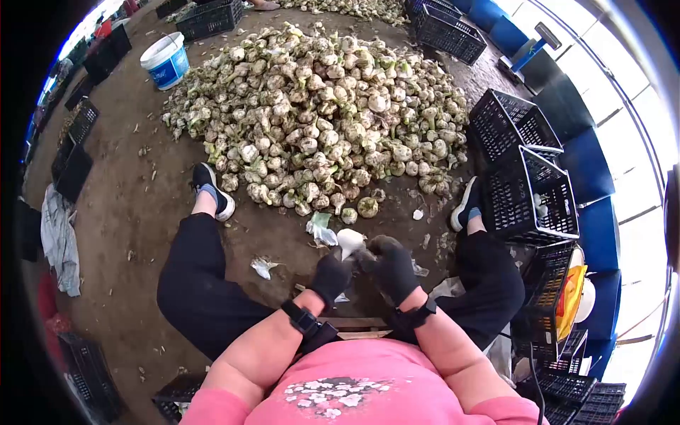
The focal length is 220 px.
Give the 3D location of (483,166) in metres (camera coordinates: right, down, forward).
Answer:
(0.550, -0.218, 0.764)

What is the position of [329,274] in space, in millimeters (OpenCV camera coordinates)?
(-36, 95, 367)

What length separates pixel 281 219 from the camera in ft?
2.164

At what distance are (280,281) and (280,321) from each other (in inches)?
12.87

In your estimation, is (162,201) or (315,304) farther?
(162,201)

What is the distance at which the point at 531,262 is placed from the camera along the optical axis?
708 mm

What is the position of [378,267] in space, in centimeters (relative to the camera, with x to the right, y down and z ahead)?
(5.2, 8.8, 38.8)

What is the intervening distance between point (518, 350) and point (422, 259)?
0.602m

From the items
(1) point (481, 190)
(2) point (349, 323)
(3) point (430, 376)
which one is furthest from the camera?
(1) point (481, 190)

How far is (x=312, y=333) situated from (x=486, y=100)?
0.998 meters

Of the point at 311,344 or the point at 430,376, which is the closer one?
the point at 430,376

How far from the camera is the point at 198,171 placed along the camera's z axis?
2.055ft

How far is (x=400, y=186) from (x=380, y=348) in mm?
571

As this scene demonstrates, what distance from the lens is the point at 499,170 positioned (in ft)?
2.207

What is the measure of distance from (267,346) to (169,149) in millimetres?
838

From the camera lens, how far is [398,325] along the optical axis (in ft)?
1.217

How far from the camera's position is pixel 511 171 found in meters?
0.609

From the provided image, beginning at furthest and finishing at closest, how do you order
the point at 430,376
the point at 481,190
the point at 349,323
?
1. the point at 481,190
2. the point at 349,323
3. the point at 430,376

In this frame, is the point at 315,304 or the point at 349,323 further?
the point at 349,323

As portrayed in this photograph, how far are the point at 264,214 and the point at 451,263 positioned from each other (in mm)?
676

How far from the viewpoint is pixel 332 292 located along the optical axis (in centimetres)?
34.7

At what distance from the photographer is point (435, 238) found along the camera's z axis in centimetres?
74.5

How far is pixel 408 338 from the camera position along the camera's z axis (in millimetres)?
363
